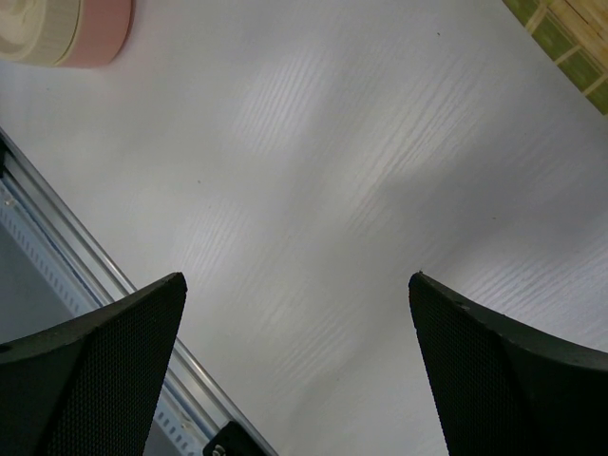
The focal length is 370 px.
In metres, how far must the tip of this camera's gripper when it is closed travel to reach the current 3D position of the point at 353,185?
0.093

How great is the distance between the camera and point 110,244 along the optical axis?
381mm

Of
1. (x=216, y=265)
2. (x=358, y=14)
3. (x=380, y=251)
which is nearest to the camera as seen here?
(x=358, y=14)

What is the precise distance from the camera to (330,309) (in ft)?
0.838

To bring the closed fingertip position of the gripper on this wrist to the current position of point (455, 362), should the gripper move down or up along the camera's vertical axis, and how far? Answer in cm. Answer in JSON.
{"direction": "down", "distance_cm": 1.7}

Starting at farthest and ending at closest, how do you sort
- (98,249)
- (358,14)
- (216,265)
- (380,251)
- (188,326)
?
1. (98,249)
2. (188,326)
3. (216,265)
4. (380,251)
5. (358,14)

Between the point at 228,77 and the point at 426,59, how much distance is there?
13.0cm

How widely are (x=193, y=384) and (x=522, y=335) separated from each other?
13.77 inches

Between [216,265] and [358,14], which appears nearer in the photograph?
[358,14]

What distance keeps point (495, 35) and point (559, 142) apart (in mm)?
56

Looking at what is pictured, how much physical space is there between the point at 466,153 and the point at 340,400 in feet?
0.633

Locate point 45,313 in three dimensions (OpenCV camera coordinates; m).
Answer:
(-0.363, 0.116, 0.517)

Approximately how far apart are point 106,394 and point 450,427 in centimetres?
9.6

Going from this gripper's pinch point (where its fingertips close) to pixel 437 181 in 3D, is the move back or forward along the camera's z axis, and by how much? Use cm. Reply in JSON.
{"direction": "forward", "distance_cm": 4.7}

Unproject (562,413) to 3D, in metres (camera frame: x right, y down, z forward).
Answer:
(0.044, 0.031, 0.063)

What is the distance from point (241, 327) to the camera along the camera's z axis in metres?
0.308

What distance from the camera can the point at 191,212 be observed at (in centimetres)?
30.2

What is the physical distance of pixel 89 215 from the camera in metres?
0.386

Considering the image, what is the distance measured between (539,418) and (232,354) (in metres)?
0.286

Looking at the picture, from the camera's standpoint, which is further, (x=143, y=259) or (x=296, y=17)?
(x=143, y=259)

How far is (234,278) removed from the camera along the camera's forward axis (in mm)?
297

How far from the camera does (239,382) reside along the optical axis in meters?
0.329

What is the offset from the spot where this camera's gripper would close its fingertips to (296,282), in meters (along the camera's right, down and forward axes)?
(-0.001, 0.016, 0.115)

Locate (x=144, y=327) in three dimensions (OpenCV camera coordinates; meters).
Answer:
(-0.048, 0.029, 0.113)

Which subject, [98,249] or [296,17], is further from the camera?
[98,249]

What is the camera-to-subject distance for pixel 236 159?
0.263 metres

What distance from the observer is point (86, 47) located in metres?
0.268
